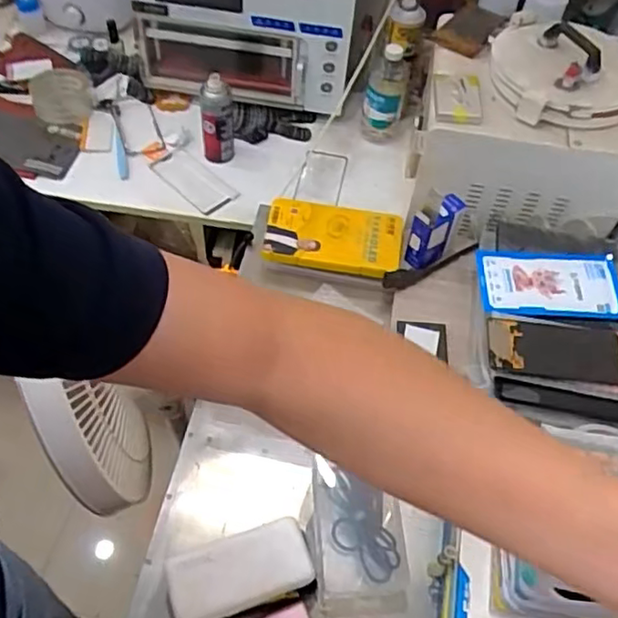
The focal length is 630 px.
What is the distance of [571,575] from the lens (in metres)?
0.30

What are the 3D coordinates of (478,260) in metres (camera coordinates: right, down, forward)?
(0.223, -0.064, 0.833)

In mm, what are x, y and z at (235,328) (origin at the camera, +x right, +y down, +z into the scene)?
(-39, 11, 341)

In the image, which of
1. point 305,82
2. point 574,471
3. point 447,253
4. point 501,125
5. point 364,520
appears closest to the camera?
point 574,471

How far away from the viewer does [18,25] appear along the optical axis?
3.955 ft

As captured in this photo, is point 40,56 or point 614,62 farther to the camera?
point 40,56

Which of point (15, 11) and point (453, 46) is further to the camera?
point (15, 11)

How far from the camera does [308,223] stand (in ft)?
3.02

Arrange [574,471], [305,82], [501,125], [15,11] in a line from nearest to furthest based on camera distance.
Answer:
[574,471] → [501,125] → [305,82] → [15,11]

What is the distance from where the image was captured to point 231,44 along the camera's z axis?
41.47 inches

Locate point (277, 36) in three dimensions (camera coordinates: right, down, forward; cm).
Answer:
(-5.1, -44.1, 102.9)

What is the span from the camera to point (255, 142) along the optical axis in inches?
42.89

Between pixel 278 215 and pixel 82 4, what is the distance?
1.951ft

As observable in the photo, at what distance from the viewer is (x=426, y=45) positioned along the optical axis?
1073 mm

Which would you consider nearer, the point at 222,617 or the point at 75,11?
the point at 222,617

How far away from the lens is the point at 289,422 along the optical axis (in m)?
0.36

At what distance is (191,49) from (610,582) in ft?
3.33

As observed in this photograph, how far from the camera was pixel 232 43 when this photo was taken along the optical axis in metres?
1.05

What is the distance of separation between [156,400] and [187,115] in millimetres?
571

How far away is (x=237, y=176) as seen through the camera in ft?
3.48

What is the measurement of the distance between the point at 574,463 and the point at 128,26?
1.09 meters

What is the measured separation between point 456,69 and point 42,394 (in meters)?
0.71

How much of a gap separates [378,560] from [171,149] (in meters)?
0.74
